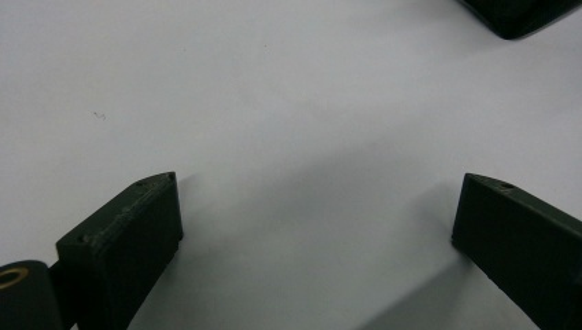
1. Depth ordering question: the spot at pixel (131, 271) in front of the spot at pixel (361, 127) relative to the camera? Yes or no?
Yes
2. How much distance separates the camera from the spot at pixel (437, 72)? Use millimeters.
Roughly 135 mm.
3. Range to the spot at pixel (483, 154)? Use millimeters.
The spot at pixel (483, 154) sits about 116 mm away.
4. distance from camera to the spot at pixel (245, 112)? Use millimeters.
I'd say 127 mm.
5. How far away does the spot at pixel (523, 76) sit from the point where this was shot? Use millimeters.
133 mm from the camera.
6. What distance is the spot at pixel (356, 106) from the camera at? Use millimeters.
Somewhere near 127 mm.
